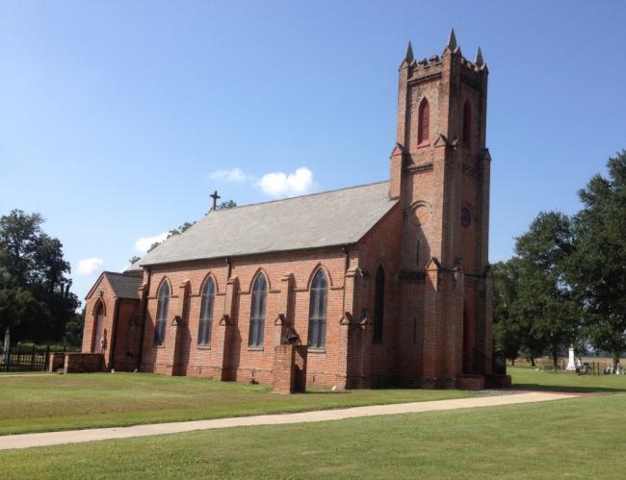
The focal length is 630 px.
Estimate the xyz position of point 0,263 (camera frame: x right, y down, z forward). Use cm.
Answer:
(-3666, 271, 7438)

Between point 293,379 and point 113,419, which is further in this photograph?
point 293,379

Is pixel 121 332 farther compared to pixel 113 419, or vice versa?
pixel 121 332

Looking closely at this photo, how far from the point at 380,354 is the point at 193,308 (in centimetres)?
1291

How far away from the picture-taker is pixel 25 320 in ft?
161

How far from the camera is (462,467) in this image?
965 centimetres

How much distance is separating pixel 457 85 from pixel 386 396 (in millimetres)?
16904

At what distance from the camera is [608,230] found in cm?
4191

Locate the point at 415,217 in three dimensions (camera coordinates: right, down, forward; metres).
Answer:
(5.17, -1.12, 31.95)

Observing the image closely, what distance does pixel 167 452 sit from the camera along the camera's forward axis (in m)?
10.2

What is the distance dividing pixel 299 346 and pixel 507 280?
57.8 m

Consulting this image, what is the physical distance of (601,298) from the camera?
44875 mm

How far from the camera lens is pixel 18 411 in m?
16.5

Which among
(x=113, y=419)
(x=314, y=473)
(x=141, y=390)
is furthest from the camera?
(x=141, y=390)

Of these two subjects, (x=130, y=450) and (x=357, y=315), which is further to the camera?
(x=357, y=315)

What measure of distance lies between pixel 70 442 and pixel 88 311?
33.0m

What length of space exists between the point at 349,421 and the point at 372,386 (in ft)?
47.5

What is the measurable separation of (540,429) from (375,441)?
171 inches

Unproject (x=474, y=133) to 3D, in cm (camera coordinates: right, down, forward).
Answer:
(868, -575, 3409)

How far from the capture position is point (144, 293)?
41.4 metres

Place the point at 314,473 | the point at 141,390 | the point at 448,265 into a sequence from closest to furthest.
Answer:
the point at 314,473
the point at 141,390
the point at 448,265

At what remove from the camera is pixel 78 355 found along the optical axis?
1490 inches

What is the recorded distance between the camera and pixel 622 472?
31.3 feet
